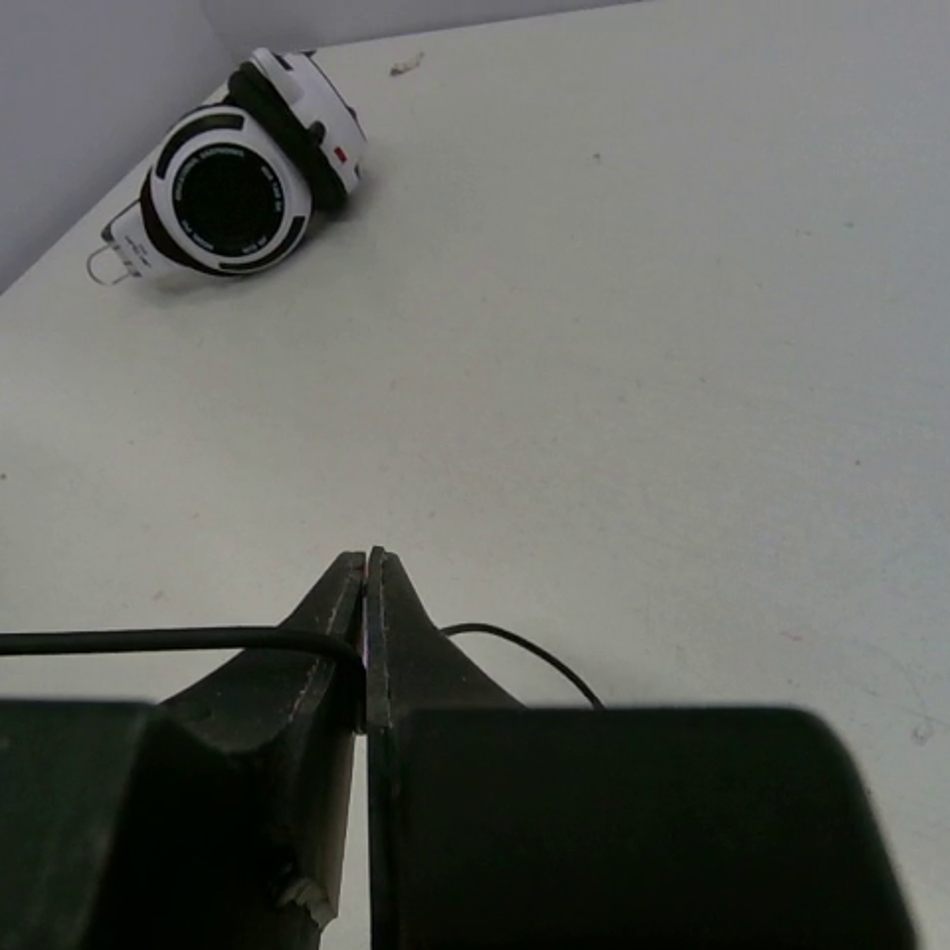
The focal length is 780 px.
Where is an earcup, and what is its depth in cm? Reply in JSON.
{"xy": [252, 90], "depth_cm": 45.5}
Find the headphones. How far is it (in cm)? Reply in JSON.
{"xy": [244, 169], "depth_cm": 45.5}
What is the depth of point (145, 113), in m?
0.773
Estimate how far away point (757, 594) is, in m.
0.246
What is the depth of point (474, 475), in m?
0.327
